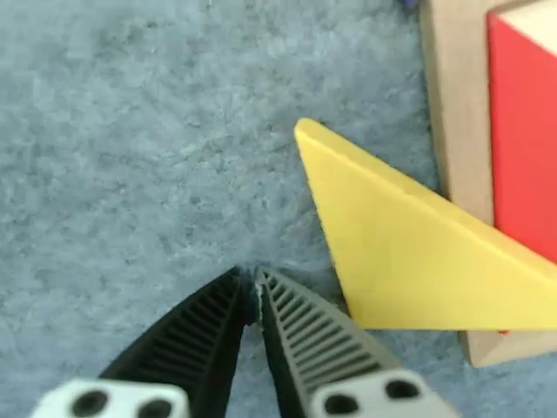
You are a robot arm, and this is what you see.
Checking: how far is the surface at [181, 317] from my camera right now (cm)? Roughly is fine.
About 10 centimeters.

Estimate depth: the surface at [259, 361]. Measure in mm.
About 150 millimeters.

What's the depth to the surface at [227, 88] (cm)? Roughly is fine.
About 10 centimeters.

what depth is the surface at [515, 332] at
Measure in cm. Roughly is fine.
About 13 centimeters.

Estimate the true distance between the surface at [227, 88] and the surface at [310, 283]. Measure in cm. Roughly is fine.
About 7 centimeters.

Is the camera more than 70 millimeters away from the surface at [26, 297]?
Yes.

